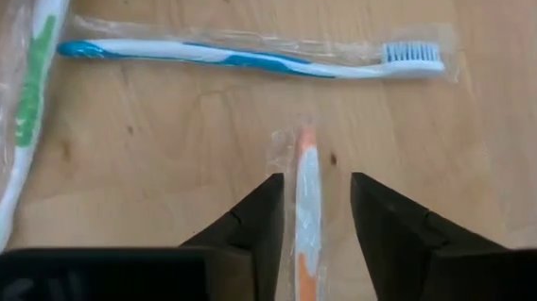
In a left-right flipped copy of this picture, which side would the orange toothbrush located at (308,188) be on relative to the green toothbrush located at (23,103), left or right?
=> left
In a left-right mirrored copy of the photo, which side of the orange toothbrush located at (308,188) is the green toothbrush located at (23,103) on, right or left?
=> right
